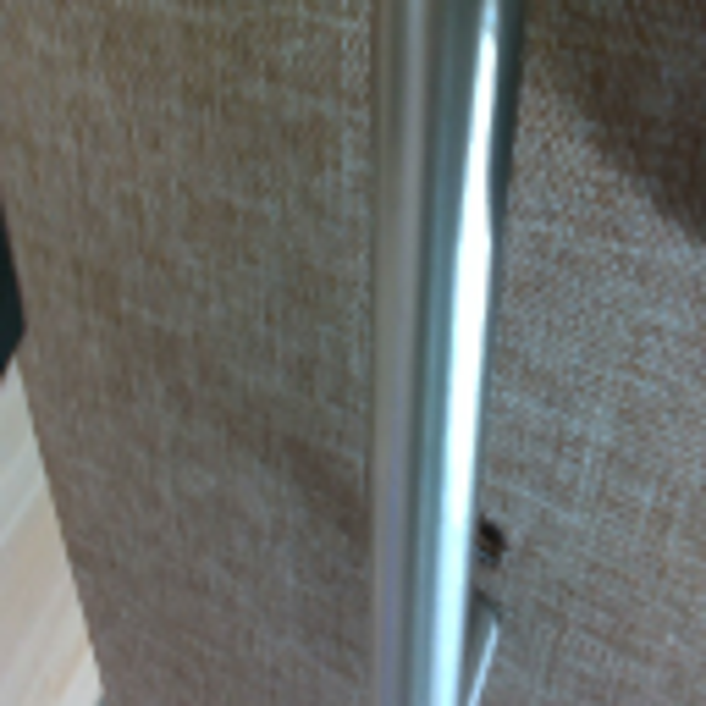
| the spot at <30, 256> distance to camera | 5 in |
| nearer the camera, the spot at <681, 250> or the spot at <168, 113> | the spot at <681, 250> |
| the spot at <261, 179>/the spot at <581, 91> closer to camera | the spot at <581, 91> |
